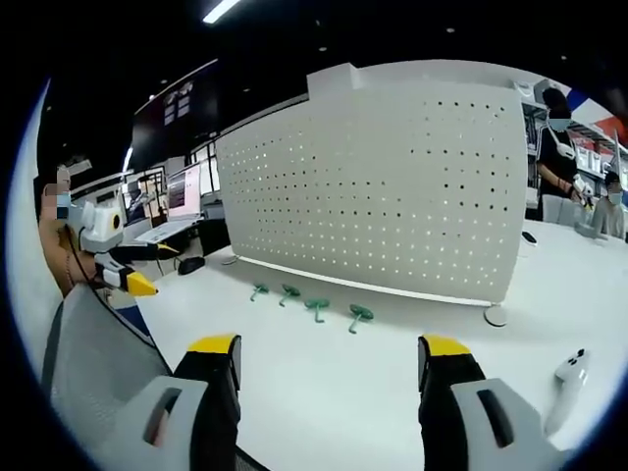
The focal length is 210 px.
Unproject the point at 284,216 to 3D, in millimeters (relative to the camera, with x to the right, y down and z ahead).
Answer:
(-94, -55, 453)

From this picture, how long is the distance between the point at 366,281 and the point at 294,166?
0.270 m

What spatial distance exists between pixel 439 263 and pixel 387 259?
0.095 meters

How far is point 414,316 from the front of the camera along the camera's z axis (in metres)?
0.307

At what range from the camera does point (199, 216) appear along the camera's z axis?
739 mm

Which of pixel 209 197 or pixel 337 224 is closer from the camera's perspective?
pixel 337 224

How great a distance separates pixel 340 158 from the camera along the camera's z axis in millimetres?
342

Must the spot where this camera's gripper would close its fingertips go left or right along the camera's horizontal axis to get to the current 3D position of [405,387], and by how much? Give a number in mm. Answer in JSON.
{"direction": "right", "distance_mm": 83}

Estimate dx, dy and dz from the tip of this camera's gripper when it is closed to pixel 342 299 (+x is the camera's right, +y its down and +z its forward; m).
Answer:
(0.020, 0.056, 0.252)

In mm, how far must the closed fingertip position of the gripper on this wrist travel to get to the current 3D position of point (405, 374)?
162

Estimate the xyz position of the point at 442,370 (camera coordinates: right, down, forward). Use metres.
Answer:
(0.049, 0.055, 0.065)

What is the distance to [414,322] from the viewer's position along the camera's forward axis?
0.295 metres

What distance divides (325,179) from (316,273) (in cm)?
20.8

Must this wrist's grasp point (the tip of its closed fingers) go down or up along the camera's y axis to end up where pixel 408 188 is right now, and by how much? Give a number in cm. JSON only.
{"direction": "up", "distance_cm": 13.7}

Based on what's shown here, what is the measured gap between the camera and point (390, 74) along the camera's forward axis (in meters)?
2.009

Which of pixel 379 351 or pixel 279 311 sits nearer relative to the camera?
pixel 379 351

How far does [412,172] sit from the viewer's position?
289 millimetres

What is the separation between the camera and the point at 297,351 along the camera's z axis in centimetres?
26.5

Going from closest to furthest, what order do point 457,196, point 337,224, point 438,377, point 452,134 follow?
point 438,377, point 452,134, point 457,196, point 337,224

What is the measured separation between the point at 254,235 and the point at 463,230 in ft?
1.582

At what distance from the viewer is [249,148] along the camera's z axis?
0.442 meters

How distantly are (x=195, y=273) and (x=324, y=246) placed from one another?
41.1cm

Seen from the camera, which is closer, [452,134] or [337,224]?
[452,134]

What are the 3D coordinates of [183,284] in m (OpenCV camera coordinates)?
(-0.394, 0.120, 0.469)

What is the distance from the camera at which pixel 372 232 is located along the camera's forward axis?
360 mm

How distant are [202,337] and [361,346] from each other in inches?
10.51

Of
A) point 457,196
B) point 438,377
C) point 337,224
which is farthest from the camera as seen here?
point 337,224
